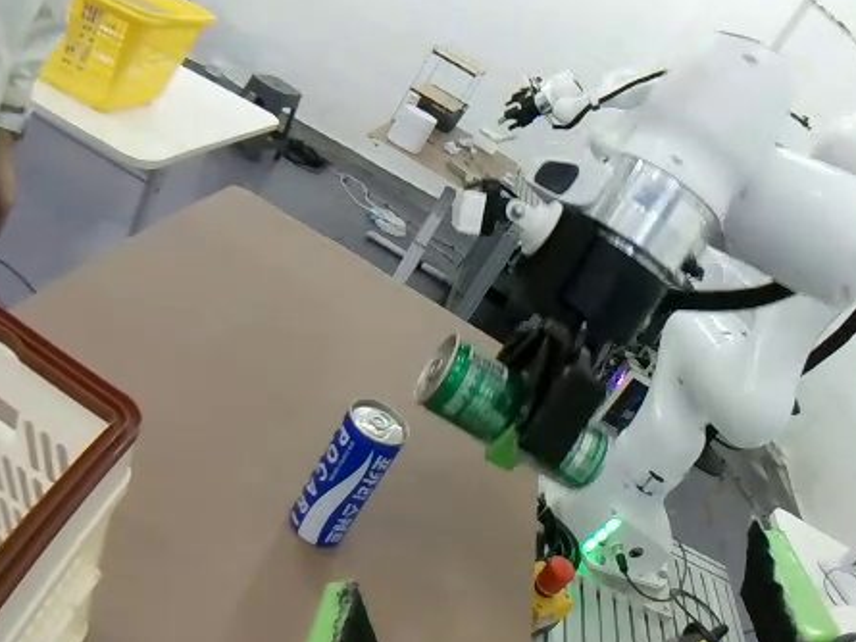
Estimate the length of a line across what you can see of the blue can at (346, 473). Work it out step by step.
Real size ≈ 4.9 cm
Opposite edges: (321, 458), (374, 490)
Size in pixels = √((374 - 321)² + (490 - 458)²) = 62 px
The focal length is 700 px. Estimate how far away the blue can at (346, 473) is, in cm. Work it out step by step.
Depth = focal length · real size / size in pixels = 700 · 4.9 / 62 = 55.3 cm
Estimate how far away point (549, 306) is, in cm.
42.9
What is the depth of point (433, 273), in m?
3.352
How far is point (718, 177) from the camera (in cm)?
41.5
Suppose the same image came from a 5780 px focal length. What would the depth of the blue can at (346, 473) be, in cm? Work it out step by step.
Depth = focal length · real size / size in pixels = 5780 · 4.9 / 62 = 456.8 cm
